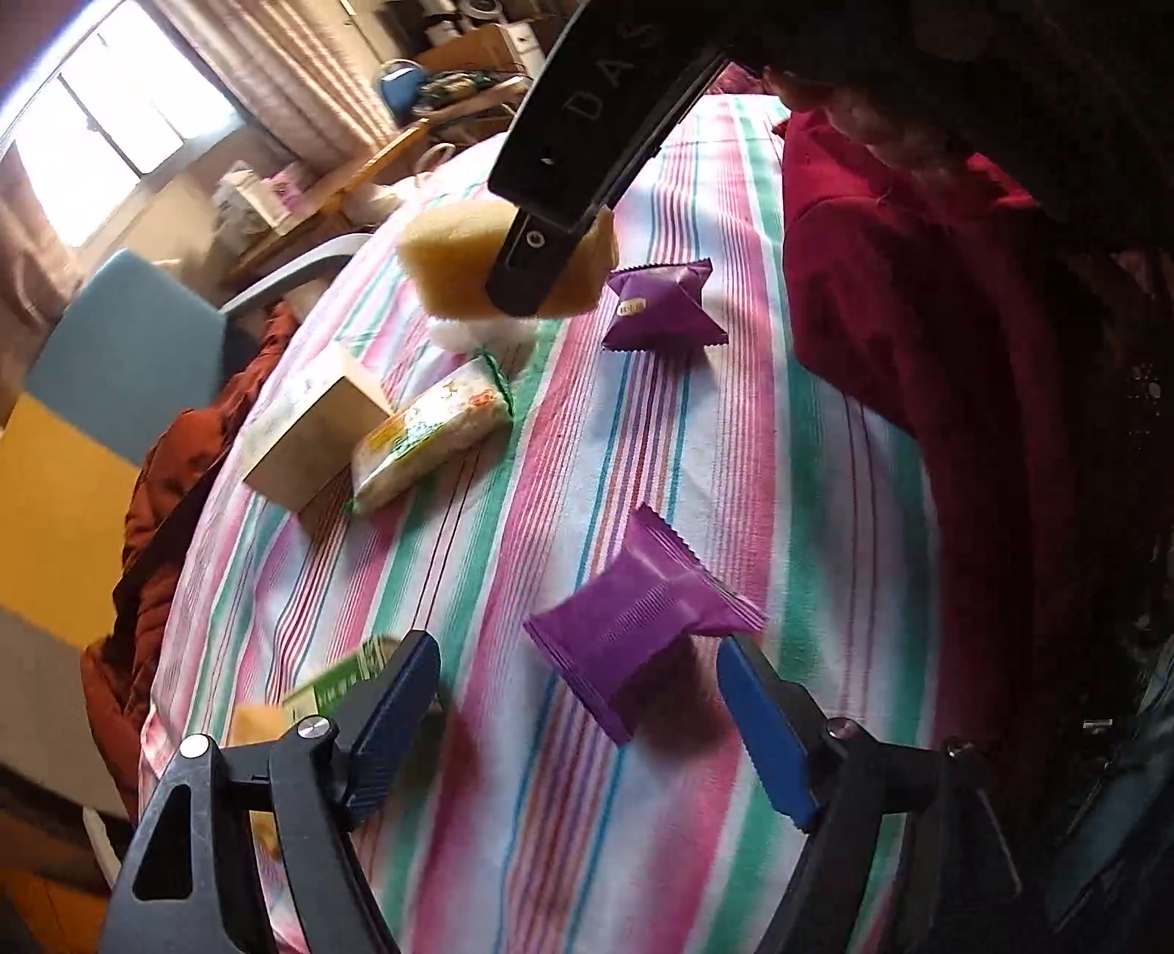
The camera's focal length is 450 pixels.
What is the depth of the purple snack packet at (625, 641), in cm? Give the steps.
True size ≈ 6.0 cm
Opposite edges: (574, 692), (702, 565)
Apparent size = √((702 - 574)² + (692 - 565)²) = 180 px
Depth = focal length × true size / apparent size = 450 × 6.0 / 180 = 15.0 cm
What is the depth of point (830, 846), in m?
0.04
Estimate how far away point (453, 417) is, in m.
0.23
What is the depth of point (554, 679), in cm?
16.9
